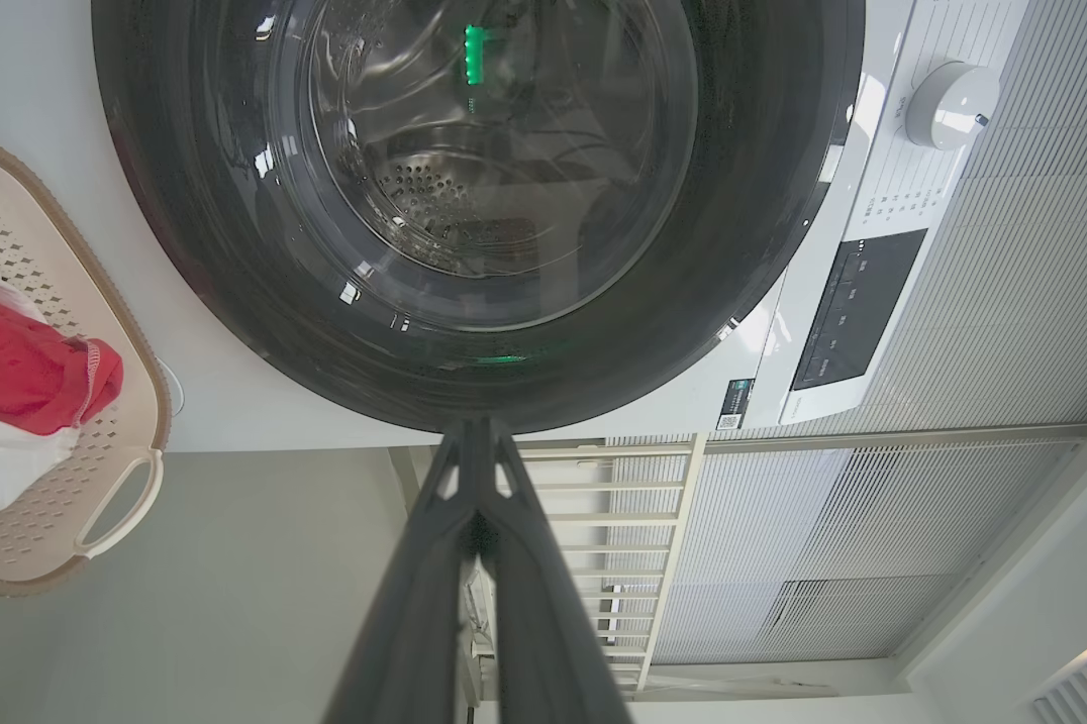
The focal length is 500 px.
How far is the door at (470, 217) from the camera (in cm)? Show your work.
Actual span ≈ 46.9 cm
Edges: (144, 217), (814, 217)
Apparent span = 814 - 144 = 670 px
Depth = focal length × actual span / apparent span = 500 × 46.9 / 670 = 35.0 cm
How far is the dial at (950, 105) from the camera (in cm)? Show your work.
Actual span ≈ 5.6 cm
Edges: (940, 148), (962, 61)
Apparent span = √((962 - 940)² + (148 - 61)²) = 90 px
Depth = focal length × actual span / apparent span = 500 × 5.6 / 90 = 31.1 cm
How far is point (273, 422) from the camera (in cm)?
51.9
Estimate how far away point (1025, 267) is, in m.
1.266
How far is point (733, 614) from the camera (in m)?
2.189
